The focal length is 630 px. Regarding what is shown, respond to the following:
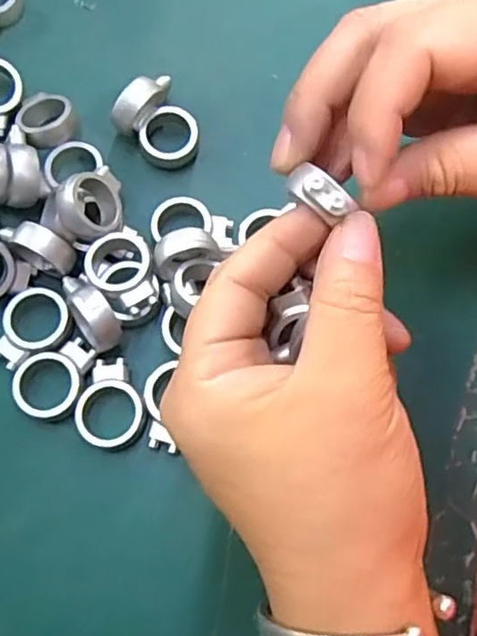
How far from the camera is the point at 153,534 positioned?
0.243 m

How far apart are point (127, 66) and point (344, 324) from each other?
19.2cm

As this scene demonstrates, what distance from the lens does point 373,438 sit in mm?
164

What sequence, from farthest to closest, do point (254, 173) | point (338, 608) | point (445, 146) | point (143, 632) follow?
point (254, 173)
point (143, 632)
point (445, 146)
point (338, 608)

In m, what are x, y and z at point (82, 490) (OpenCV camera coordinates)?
(-0.059, 0.065, 0.246)

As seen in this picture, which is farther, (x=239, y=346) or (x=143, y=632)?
(x=143, y=632)

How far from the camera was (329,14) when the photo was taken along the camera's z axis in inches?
11.89

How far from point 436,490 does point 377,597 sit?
92 millimetres

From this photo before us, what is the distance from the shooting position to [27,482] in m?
0.247

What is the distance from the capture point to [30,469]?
0.248 metres

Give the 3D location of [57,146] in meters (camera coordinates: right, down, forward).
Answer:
(-0.078, -0.075, 0.272)

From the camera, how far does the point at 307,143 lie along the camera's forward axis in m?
0.190

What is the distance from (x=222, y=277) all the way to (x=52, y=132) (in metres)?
0.130

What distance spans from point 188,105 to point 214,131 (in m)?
0.018

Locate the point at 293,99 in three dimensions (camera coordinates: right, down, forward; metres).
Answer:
(0.017, -0.066, 0.188)

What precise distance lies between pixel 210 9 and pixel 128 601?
10.49 inches

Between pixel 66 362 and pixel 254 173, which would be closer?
pixel 66 362

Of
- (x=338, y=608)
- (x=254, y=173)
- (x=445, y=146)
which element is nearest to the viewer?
(x=338, y=608)

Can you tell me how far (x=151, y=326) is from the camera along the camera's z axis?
0.262 meters

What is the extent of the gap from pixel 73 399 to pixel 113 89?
0.146 metres

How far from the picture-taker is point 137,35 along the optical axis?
30.1 cm

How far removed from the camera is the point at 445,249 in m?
0.274

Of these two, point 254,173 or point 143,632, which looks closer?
point 143,632
